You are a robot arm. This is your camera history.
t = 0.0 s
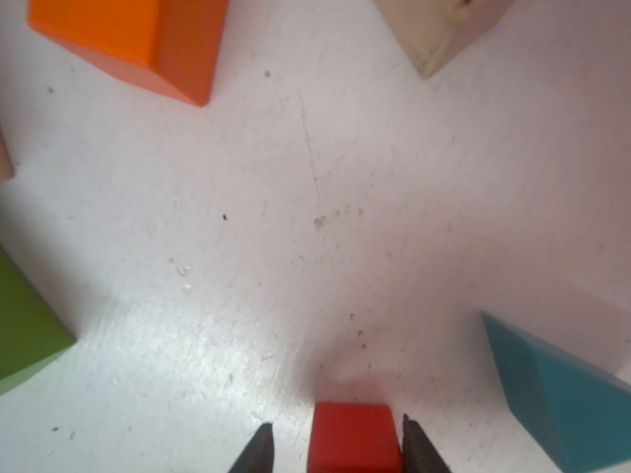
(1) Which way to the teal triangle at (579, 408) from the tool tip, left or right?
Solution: right
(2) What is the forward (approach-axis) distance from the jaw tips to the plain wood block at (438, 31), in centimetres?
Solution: 3.0
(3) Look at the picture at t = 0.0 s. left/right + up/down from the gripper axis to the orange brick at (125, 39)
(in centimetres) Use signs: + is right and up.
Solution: -5.3, 10.1
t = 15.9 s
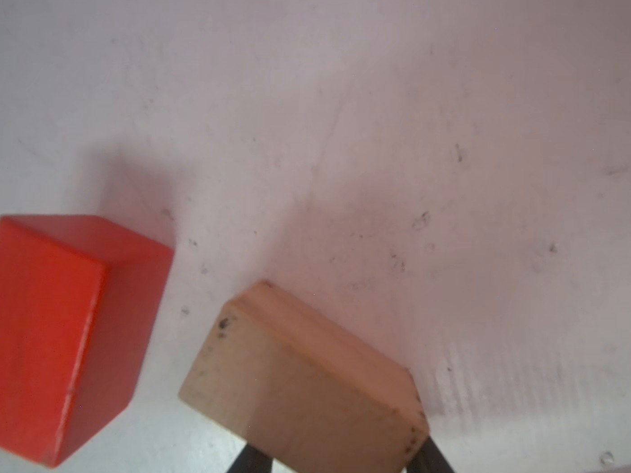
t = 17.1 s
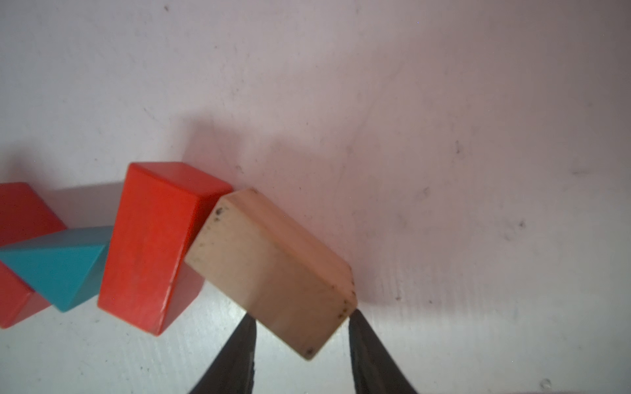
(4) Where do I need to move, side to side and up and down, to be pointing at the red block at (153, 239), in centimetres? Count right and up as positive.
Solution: -5.7, 3.8
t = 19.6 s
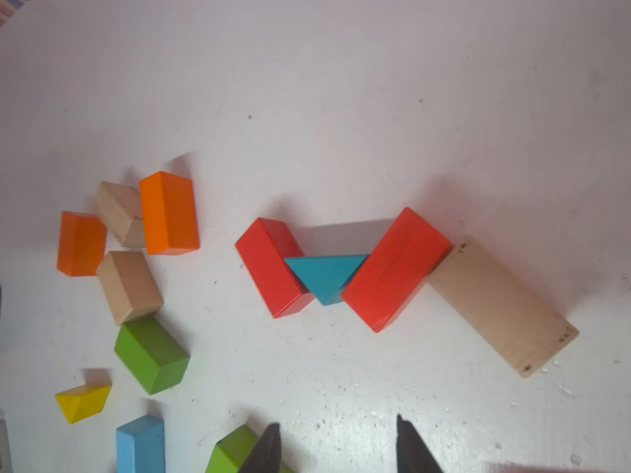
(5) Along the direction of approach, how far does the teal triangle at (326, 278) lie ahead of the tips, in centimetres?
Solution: 9.6
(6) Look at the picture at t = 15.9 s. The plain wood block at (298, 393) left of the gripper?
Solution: Yep.
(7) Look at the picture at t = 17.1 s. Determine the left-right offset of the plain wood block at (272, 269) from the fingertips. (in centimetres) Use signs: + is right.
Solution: -1.2
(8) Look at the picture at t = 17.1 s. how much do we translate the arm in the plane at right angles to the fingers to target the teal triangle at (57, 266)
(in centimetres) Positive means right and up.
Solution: -10.2, 2.4
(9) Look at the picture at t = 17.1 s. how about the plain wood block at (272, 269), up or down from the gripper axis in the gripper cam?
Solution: up
